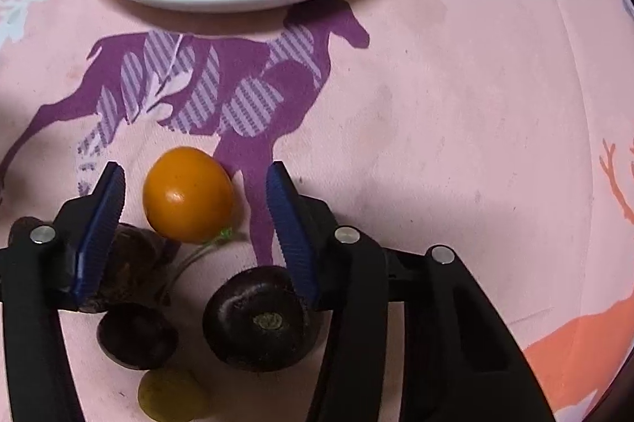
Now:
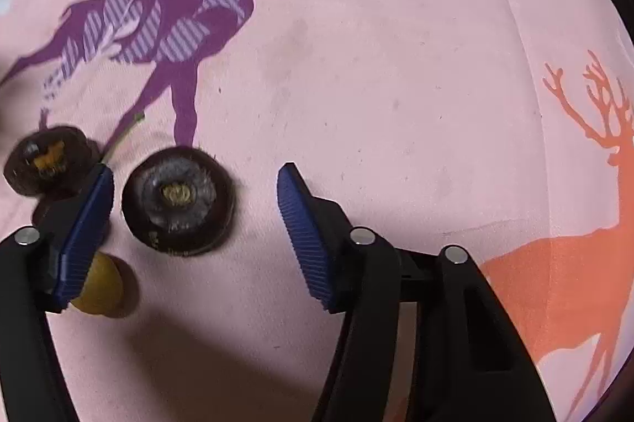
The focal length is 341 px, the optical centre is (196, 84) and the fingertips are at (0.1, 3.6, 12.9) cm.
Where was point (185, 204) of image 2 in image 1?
[276, 330]
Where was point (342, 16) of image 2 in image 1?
[427, 84]
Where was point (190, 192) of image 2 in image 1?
[281, 319]
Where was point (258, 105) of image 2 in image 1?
[344, 201]
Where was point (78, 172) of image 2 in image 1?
[145, 281]
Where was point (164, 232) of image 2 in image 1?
[252, 356]
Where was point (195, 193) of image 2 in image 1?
[286, 320]
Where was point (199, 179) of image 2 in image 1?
[293, 306]
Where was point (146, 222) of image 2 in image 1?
[231, 344]
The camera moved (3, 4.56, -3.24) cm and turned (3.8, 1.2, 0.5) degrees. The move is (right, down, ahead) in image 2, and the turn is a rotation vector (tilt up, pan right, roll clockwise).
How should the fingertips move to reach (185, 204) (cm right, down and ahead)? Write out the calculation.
In image 1: (276, 330)
Lens distortion: too large to triangulate
Estimated depth ≈ 11.6 cm
Right of the camera ≈ -0.4 cm
Down from the camera ≈ 4.3 cm
Offset = (right, down, depth) − fingertips = (-0.4, 4.3, 11.6) − (0.1, 3.6, 12.9) = (-0.5, 0.7, -1.3) cm
Would closing now pinch that exact spot? yes
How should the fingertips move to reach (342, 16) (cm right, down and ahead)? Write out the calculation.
In image 1: (427, 84)
Lens distortion: noticeable, but triangulation still works here
Corrected for the turn = (427, 84) rotated by (-3.8, -1.2, -0.5) degrees = (417, 105)
Disparity in y = 105 − 16 = 89 px
Pixels from centre = 105 − 84 = 21 px
Depth = (focal length × move down − pixels from centre × move ahead) ÷ disparity = (341 × 4.56 − 21 × (-3.24)) ÷ 89 = (1554.96 − (-68.04)) ÷ 89 = 1623 ÷ 89 = 18.2 cm
Right of the camera ≈ 8.4 cm
Down from the camera ≈ -3.9 cm
Offset = (right, down, depth) − fingertips = (8.4, -3.9, 18.2) − (0.1, 3.6, 12.9) = (8.3, -7.5, 5.3) cm
Would closing now pinch that exact spot? no
